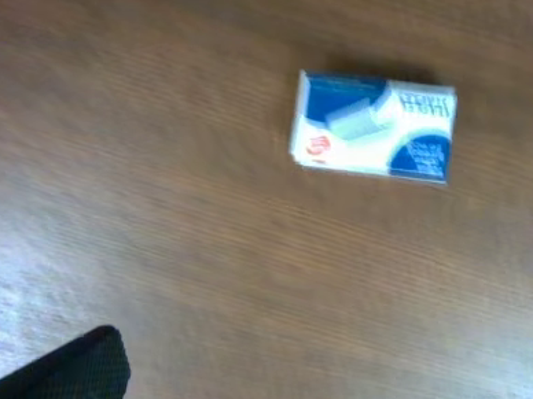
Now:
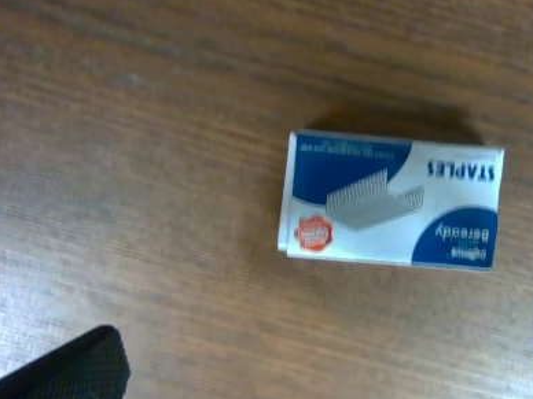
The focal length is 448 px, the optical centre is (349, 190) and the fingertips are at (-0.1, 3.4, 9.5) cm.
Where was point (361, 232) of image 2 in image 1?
[352, 144]
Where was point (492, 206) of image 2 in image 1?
[448, 131]
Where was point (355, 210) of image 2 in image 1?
[347, 128]
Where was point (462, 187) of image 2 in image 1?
[425, 114]
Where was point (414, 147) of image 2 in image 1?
[389, 83]
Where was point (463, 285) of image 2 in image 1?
[428, 197]
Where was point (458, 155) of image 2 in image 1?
[421, 91]
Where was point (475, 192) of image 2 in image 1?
[435, 119]
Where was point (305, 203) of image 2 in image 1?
[311, 121]
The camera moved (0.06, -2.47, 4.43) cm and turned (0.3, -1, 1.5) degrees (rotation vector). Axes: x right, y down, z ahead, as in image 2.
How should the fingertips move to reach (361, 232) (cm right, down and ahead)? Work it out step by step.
Match in image 1: (352, 144)
Lens distortion: small
Corrected for the turn = (352, 144) rotated by (-0.3, 1, -1.5) degrees = (359, 146)
Parallax in y = 146 − 232 = -86 px
Pixels from centre = 146 − 190 = -44 px
Depth = (focal length × move down − pixels from centre × move ahead) / parallax = (448 × (-2.47) − (-44) × 4.43) / (-86) = (-1106.56 − (-194.92)) / (-86) = -911.64 / (-86) = 10.6 cm
Right of the camera = (x − centre x) × depth / focal length = (361 − 349) × 10.6 / 448 = 0.3 cm
Down from the camera = (y − centre y) × depth / focal length = (232 − 190) × 10.6 / 448 = 1.0 cm
Offset = (right, down, depth) − fingertips = (0.3, 1.0, 10.6) − (-0.1, 3.4, 9.5) = (0.4, -2.4, 1.1) cm
If I closed now, would that point be between the fingertips? no
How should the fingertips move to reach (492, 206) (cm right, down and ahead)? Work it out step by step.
Match in image 1: (448, 131)
Lens distortion: small
Corrected for the turn = (448, 131) rotated by (-0.3, 1, -1.5) degrees = (455, 130)
Parallax in y = 130 − 206 = -76 px
Pixels from centre = 130 − 190 = -60 px
Depth = (focal length × move down − pixels from centre × move ahead) / parallax = (448 × (-2.47) − (-60) × 4.43) / (-76) = (-1106.56 − (-265.8)) / (-76) = -840.76 / (-76) = 11.1 cm
Right of the camera = (x − centre x) × depth / focal length = (492 − 349) × 11.1 / 448 = 3.5 cm
Down from the camera = (y − centre y) × depth / focal length = (206 − 190) × 11.1 / 448 = 0.4 cm
Offset = (right, down, depth) − fingertips = (3.5, 0.4, 11.1) − (-0.1, 3.4, 9.5) = (3.6, -3.0, 1.6) cm
If I closed now, would that point be between the fingertips? no
